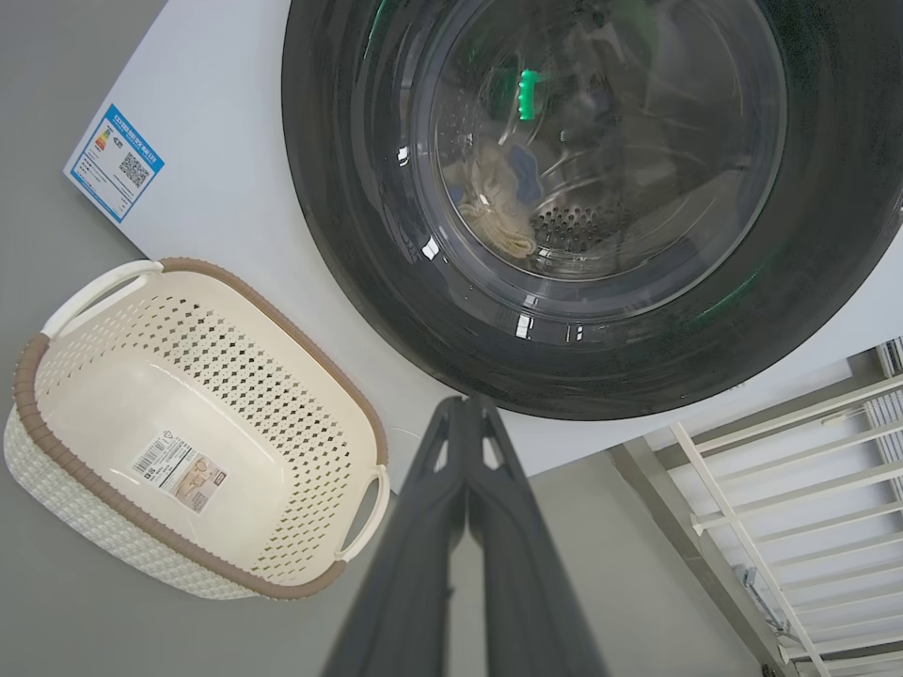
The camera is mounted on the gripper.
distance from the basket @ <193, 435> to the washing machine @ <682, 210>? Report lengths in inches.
It comes to 21 inches.
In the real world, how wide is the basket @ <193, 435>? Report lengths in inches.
About 11 inches, judging by the image.
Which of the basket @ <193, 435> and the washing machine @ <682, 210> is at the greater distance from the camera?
The basket lies farther out.
